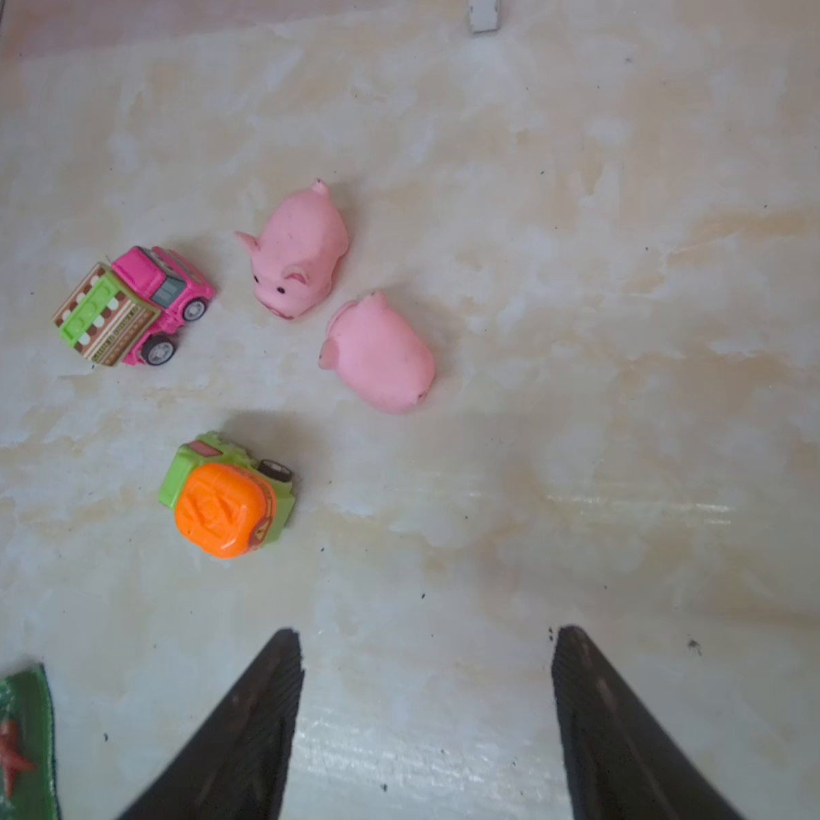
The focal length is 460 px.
Position of the soft pink pig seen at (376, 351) w.r.t. the fingertips, camera axes x forward, y left, z up, in inches.
(2.6, 0.6, 2.5)
xyz of the pink truck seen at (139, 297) relative to the camera, in inches, axes x forward, y left, z up.
(7.0, 4.4, 1.3)
